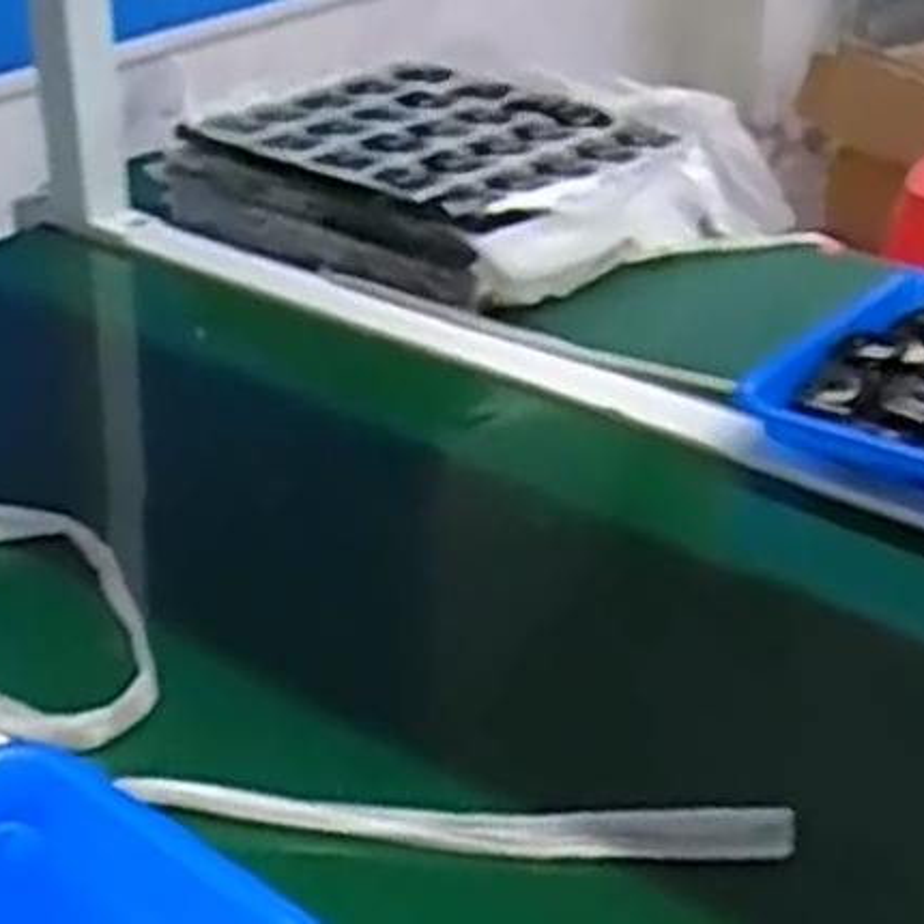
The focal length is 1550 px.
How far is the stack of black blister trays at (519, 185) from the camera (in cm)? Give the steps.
Edges: (163, 156), (793, 217)
Real span ≈ 45.7 cm
Span in the image = √((793 − 163)² + (217 − 156)²) = 633 px
Distance = focal length × real span ÷ span in the image = 1550 × 45.7 ÷ 633 = 111.9 cm
